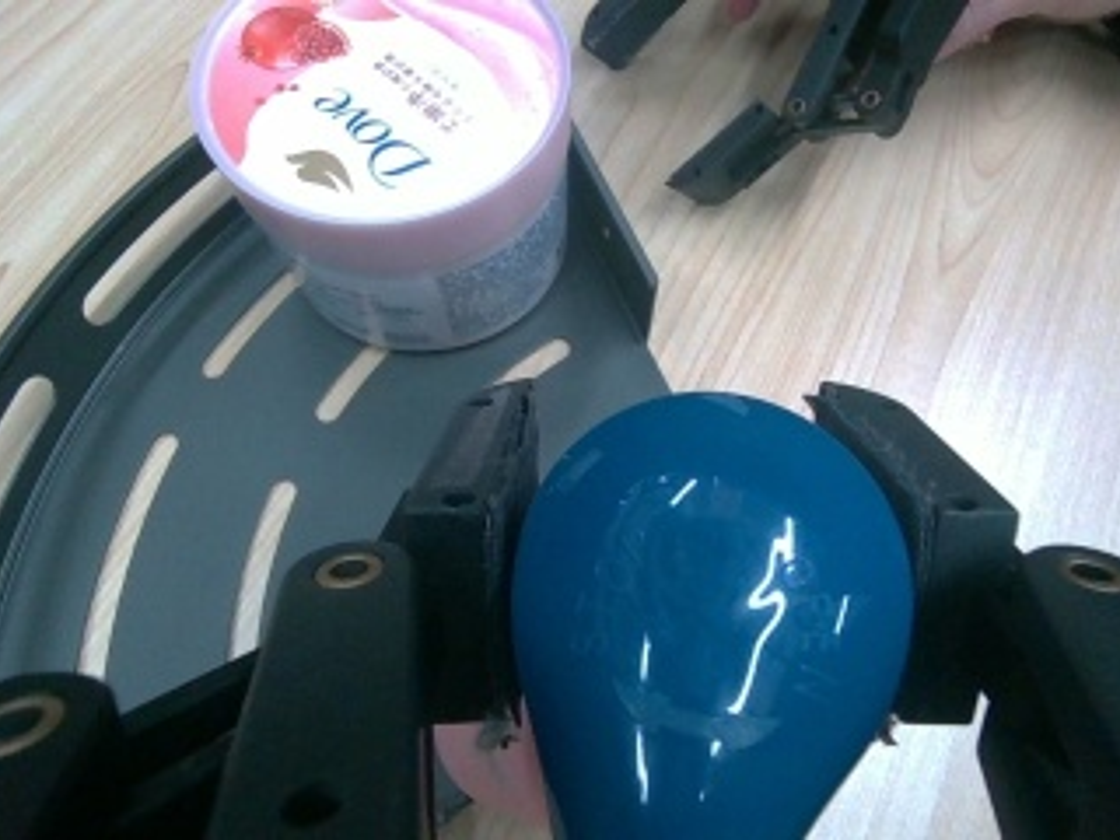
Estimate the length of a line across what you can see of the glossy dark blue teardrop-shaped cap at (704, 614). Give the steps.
Physical size ≈ 4.0 cm
Edges: (515, 618), (911, 611)
Size in the image = sqrt((911 - 515)^2 + (618 - 611)^2) = 396 px
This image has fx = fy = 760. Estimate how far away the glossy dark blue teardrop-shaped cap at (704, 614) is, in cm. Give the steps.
Depth = focal length * physical size / size in the image = 760 * 4.0 / 396 = 7.7 cm
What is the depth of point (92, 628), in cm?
21.0
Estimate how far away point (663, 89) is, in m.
0.289
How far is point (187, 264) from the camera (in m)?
0.247
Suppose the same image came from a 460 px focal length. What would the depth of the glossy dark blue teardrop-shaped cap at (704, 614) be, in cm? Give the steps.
Depth = focal length * physical size / size in the image = 460 * 4.0 / 396 = 4.6 cm
